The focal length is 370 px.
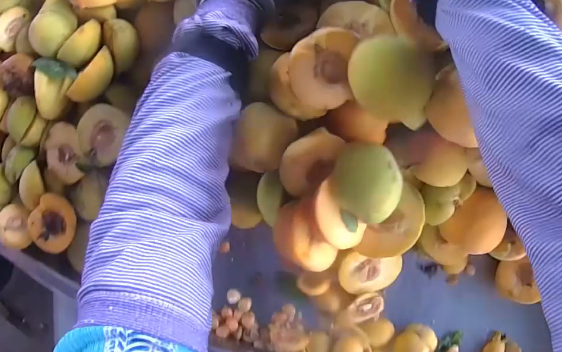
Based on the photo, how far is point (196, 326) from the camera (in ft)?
0.557

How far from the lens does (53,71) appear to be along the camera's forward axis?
33.9 cm

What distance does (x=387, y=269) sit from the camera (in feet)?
1.076

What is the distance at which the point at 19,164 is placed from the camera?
0.374m

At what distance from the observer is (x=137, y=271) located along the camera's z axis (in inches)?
6.72

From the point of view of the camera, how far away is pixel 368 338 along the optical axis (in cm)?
33.0

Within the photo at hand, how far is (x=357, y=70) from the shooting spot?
246 mm

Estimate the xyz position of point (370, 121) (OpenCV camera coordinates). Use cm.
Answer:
(7.2, -4.4, 28.7)

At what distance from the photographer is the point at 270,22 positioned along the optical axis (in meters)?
0.349

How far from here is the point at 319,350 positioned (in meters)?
0.332

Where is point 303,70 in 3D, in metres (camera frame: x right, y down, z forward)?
(0.015, -0.078, 0.263)
